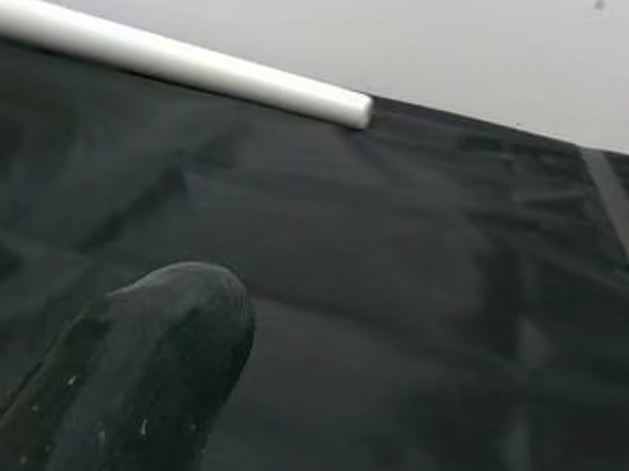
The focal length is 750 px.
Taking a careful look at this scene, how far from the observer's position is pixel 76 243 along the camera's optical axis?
1.023 feet

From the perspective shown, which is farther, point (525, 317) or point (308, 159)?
point (308, 159)

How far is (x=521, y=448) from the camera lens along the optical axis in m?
0.241

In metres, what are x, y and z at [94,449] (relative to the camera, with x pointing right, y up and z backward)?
(-0.018, -0.018, -0.065)

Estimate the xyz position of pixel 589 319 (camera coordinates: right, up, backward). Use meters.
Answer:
(0.124, -0.038, -0.328)

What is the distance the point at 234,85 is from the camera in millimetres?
550

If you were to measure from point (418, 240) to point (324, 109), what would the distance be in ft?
0.643

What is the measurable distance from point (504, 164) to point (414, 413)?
0.298m

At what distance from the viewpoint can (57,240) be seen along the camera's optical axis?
31.3cm

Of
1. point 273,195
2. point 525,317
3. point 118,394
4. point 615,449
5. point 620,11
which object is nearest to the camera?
point 118,394

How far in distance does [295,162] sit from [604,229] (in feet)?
0.622

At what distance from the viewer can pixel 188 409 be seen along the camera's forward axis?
0.081m

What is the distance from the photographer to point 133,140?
43.4cm

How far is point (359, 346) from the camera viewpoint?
279 mm

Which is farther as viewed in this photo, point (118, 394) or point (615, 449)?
point (615, 449)

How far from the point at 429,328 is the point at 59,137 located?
239 mm

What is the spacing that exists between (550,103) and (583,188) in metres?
0.111

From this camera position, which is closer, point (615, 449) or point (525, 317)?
point (615, 449)

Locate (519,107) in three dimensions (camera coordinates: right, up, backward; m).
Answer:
(0.165, 0.103, -0.584)

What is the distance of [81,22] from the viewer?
0.573m

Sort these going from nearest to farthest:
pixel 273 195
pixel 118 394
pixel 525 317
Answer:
pixel 118 394 → pixel 525 317 → pixel 273 195

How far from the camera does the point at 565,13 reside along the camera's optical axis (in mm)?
545

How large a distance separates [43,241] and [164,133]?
159mm
